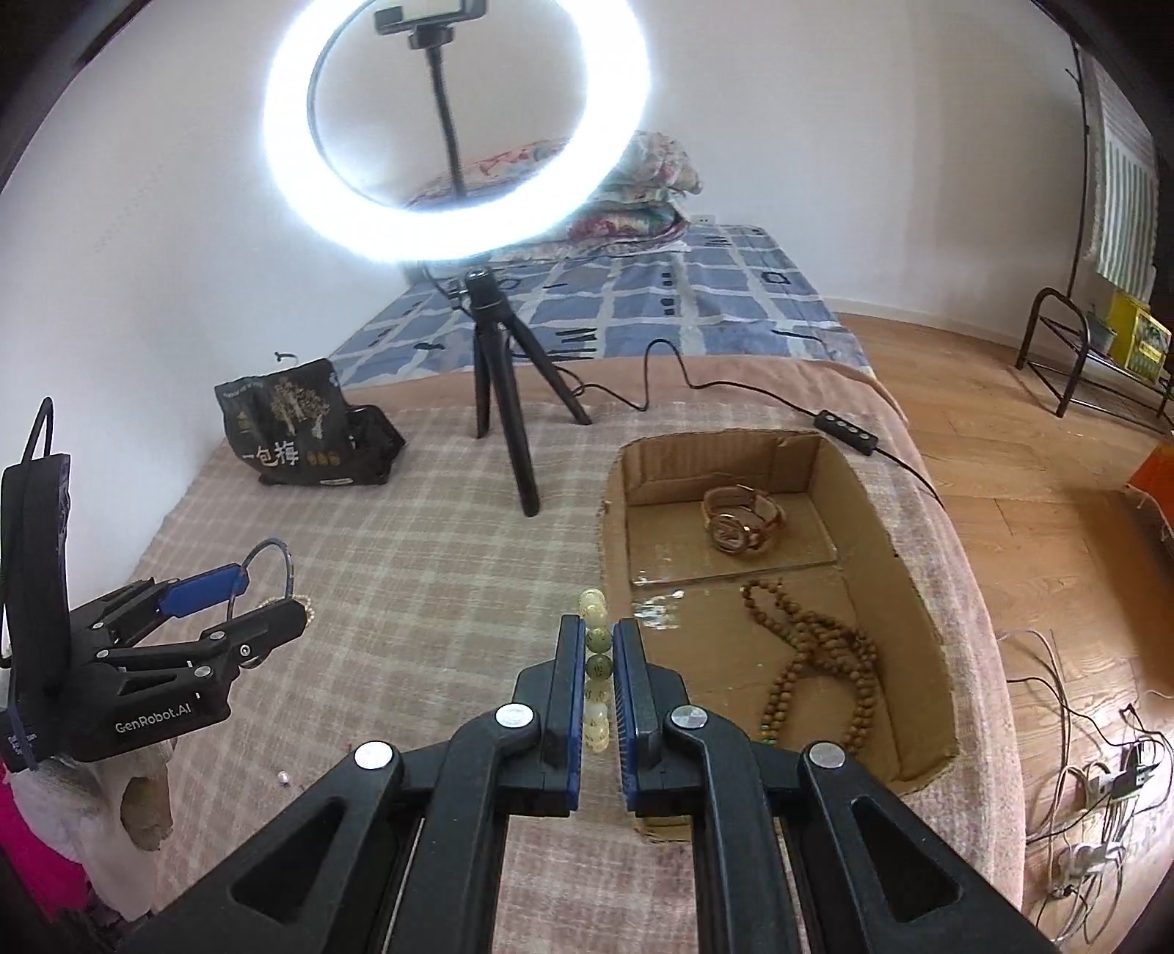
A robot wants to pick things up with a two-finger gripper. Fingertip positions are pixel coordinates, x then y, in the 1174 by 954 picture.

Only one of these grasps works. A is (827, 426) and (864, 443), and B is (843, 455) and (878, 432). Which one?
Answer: B

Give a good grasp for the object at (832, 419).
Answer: [[809, 418], [882, 452]]

